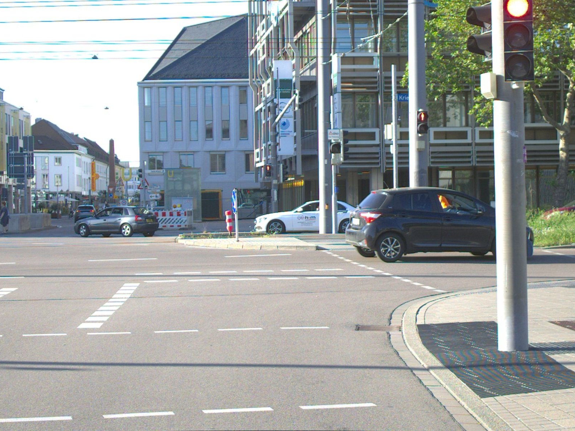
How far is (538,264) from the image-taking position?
80.5ft

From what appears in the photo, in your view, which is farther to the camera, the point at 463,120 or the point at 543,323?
the point at 463,120

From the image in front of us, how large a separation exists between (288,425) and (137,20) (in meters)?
30.2

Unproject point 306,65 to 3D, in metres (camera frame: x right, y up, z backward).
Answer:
(1.05, 8.11, -66.90)

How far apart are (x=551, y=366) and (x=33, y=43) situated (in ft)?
83.4

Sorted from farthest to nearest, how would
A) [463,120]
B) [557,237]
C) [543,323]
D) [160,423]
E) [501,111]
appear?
[463,120] > [501,111] > [557,237] > [543,323] > [160,423]

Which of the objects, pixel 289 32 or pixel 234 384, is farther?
pixel 289 32

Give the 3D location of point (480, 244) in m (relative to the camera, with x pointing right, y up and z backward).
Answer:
(3.93, -0.59, -25.19)

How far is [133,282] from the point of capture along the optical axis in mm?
20319

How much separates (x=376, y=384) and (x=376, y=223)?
1514 centimetres

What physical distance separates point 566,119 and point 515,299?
173 feet

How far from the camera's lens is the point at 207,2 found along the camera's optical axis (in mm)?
34233

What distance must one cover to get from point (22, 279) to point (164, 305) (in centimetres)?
580

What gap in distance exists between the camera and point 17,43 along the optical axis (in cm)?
3340

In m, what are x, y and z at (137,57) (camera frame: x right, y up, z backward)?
(-4.53, 4.72, -37.02)

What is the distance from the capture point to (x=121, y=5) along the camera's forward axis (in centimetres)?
3392

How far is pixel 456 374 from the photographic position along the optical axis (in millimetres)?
10373

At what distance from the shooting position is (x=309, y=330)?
44.0 feet

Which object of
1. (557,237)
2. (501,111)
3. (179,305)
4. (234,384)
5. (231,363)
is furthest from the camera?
(501,111)

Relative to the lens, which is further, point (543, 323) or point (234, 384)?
point (543, 323)

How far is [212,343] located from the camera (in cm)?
1232

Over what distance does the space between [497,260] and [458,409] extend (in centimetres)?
1704

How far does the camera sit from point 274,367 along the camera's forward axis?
10550 millimetres
